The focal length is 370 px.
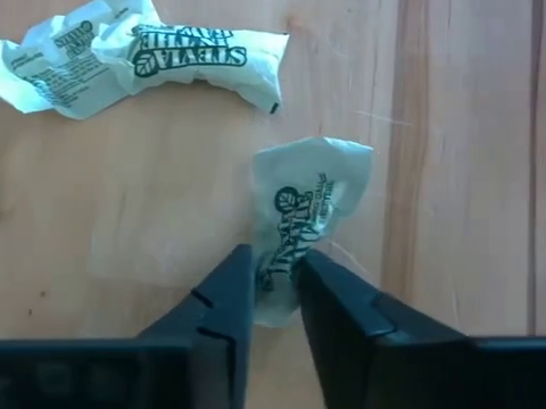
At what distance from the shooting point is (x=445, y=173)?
11.7cm

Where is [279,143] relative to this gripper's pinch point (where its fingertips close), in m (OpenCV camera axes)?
(-0.001, -0.037, 0.005)

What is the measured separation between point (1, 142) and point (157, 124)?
1.94 inches

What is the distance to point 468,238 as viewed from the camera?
0.115 meters

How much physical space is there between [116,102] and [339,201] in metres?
0.075

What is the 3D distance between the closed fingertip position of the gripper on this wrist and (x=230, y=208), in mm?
23

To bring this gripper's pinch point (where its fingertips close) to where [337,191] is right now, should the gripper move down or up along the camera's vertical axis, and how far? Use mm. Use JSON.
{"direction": "up", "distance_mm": 22}

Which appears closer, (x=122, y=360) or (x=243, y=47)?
(x=122, y=360)

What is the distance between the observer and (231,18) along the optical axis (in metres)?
0.119

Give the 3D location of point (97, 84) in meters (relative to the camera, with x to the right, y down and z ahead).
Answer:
(-0.054, -0.037, 0.110)

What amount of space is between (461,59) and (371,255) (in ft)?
0.228

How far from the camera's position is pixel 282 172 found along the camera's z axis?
0.344 feet

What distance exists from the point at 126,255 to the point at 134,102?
0.047m

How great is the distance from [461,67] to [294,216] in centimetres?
7.4

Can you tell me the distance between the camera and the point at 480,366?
41 mm

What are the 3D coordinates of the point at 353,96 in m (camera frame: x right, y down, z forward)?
(0.025, -0.034, 0.118)

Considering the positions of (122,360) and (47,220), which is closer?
(122,360)

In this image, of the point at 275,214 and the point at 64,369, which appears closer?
the point at 64,369

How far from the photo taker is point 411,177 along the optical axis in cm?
11.6

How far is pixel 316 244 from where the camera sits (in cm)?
11.2

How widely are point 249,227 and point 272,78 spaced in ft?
0.146

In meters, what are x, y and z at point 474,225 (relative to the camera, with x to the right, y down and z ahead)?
(0.061, 0.006, 0.115)

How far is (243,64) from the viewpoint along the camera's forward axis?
105 millimetres

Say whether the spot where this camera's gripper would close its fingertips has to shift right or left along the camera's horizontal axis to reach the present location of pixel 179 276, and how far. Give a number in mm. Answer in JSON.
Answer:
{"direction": "left", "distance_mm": 31}

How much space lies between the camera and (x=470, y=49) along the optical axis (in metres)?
0.122
